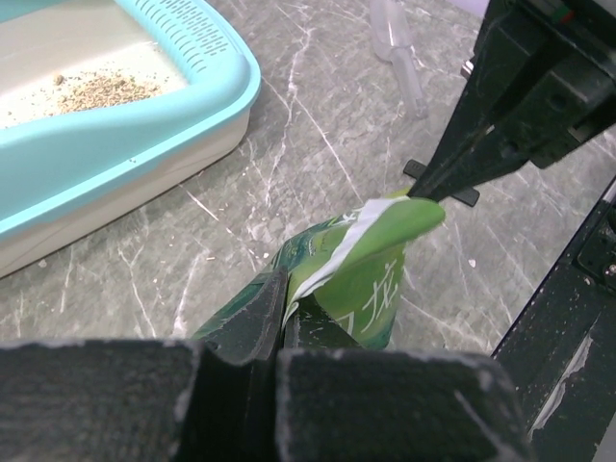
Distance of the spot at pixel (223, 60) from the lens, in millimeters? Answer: About 437 mm
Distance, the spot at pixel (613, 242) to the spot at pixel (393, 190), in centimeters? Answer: About 27.0 cm
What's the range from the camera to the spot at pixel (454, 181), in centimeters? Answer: About 20.6 cm
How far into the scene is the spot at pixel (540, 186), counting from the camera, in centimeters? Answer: About 50.0 cm
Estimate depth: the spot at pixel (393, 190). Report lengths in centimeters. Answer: About 49.1 cm
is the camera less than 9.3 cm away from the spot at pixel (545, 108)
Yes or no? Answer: No
